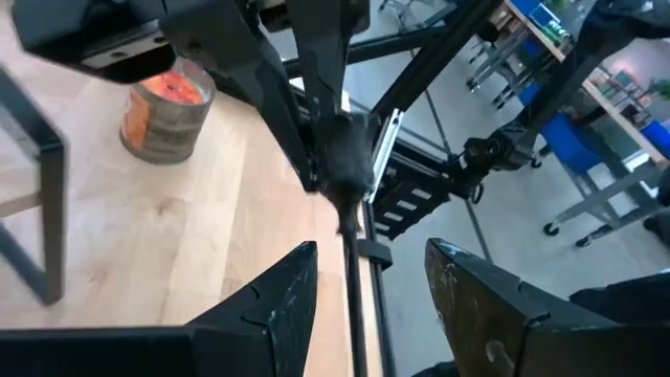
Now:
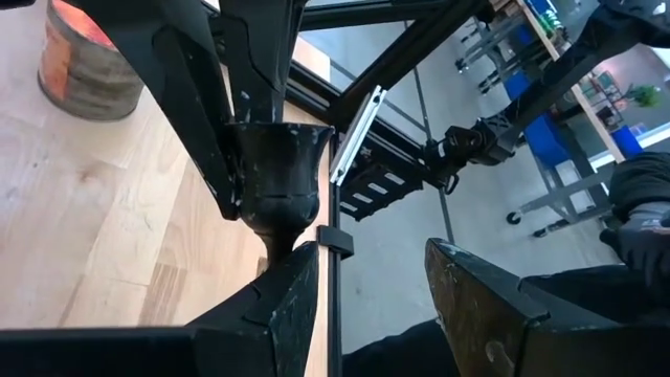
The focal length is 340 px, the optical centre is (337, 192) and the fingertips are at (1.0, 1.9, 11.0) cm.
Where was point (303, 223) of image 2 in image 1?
[364, 188]
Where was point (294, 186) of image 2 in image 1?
[355, 158]
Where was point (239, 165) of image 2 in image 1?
[313, 151]
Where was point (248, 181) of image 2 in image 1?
[321, 161]
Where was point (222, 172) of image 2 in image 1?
[303, 155]
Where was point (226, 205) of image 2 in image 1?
[307, 182]
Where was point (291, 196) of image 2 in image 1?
[354, 167]
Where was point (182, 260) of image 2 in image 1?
[244, 274]
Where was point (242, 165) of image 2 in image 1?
[316, 151]
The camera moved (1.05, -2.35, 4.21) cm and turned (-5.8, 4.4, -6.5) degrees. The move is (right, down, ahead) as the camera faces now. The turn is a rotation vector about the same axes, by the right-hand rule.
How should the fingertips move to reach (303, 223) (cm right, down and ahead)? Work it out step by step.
Match in image 1: (364, 188)
Lens distortion: small
With the camera's turn undone = (364, 188) rotated by (5.8, -4.4, 6.5) degrees = (340, 155)
Disparity in y = 155 - 223 = -68 px
Pixels from centre = 155 - 192 = -37 px
Depth = (focal length × move down - pixels from centre × move ahead) / disparity = (340 × (-2.35) - (-37) × 4.21) / (-68) = (-799 - (-155.77)) / (-68) = -643.23 / (-68) = 9.5 cm
Right of the camera = (x - centre x) × depth / focal length = (303 - 337) × 9.5 / 340 = -0.9 cm
Down from the camera = (y - centre y) × depth / focal length = (223 - 192) × 9.5 / 340 = 0.9 cm
Offset = (right, down, depth) - fingertips = (-0.9, 0.9, 9.5) - (1.0, 1.9, 11.0) = (-1.9, -1.0, -1.5) cm
If I closed now, would that point be between the fingertips? maybe
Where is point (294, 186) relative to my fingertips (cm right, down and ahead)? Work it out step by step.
Match in image 1: (355, 158)
Lens distortion: small
With the camera's turn undone = (355, 158) rotated by (5.8, -4.4, 6.5) degrees = (335, 124)
Disparity in y = 124 - 186 = -62 px
Pixels from centre = 124 - 192 = -68 px
Depth = (focal length × move down - pixels from centre × move ahead) / disparity = (340 × (-2.35) - (-68) × 4.21) / (-62) = (-799 - (-286.28)) / (-62) = -512.72 / (-62) = 8.3 cm
Right of the camera = (x - centre x) × depth / focal length = (294 - 337) × 8.3 / 340 = -1.0 cm
Down from the camera = (y - centre y) × depth / focal length = (186 - 192) × 8.3 / 340 = -0.1 cm
Offset = (right, down, depth) - fingertips = (-1.0, -0.1, 8.3) - (1.0, 1.9, 11.0) = (-2.0, -2.0, -2.7) cm
If I closed now, would that point be between the fingertips? no
